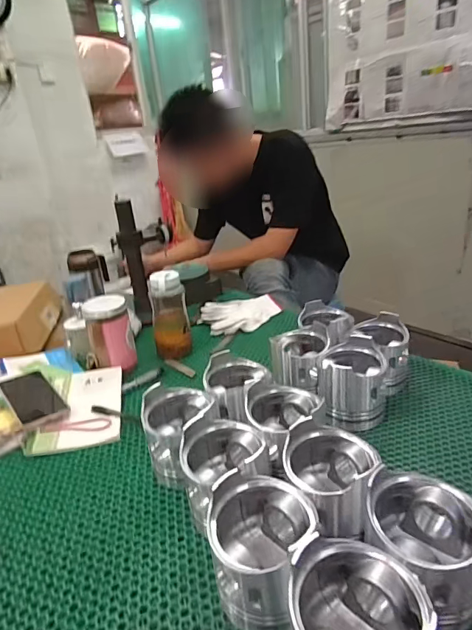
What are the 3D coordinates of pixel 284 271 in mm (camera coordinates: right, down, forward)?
(147, -134, 1259)

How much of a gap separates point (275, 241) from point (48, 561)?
40.37 inches

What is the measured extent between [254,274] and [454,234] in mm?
1301

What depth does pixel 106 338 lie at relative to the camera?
31.19 inches

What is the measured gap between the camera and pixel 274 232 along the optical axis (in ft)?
4.236

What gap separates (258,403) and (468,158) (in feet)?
5.743

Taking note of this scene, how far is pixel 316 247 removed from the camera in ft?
4.781

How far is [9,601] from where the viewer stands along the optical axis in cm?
43.2

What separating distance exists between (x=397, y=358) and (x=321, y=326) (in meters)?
0.133

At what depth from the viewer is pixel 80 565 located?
18.20 inches

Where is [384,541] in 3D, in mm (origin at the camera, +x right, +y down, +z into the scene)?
(130, 198, 360)

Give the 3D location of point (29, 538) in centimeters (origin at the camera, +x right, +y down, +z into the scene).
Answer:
(-25.1, 27.0, 50.0)

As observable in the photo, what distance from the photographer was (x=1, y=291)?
1.125 meters

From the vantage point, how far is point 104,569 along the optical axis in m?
0.456

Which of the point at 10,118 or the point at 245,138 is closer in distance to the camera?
the point at 245,138

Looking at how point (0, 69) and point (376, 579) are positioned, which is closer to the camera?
point (376, 579)

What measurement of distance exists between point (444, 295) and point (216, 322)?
1652mm

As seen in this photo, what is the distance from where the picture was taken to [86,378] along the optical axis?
0.781 m

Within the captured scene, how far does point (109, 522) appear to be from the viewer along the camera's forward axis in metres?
0.512

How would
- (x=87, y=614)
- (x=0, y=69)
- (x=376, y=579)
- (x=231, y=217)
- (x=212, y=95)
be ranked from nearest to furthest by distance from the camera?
(x=376, y=579), (x=87, y=614), (x=212, y=95), (x=231, y=217), (x=0, y=69)

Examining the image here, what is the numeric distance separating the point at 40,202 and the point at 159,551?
2.407m

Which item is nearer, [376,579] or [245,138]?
[376,579]

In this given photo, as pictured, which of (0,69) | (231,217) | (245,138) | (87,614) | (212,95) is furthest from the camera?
(0,69)
